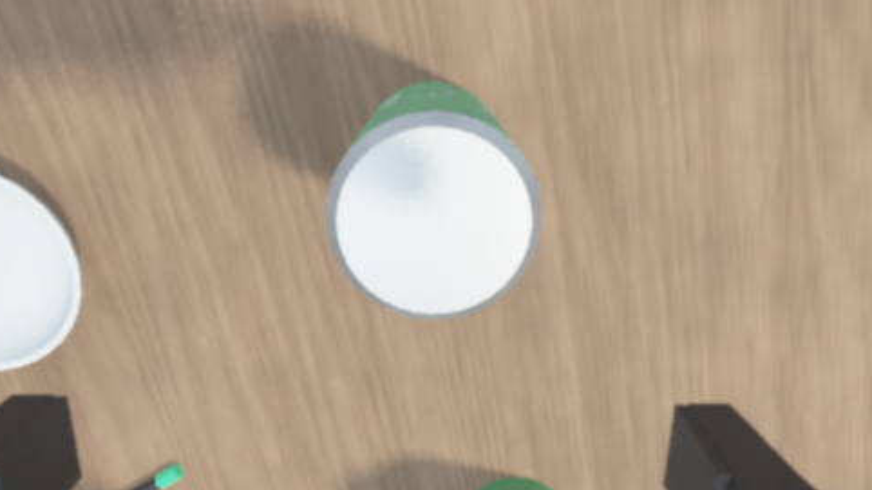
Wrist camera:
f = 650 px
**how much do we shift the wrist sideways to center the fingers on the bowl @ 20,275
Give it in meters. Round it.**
0.20 meters left

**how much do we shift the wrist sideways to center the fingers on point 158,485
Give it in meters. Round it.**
0.14 meters left

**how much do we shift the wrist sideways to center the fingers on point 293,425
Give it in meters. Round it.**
0.07 meters left

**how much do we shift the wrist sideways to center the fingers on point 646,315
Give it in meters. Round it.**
0.12 meters right

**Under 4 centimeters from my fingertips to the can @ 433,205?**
no

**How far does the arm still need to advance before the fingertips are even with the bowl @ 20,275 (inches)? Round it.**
8 inches

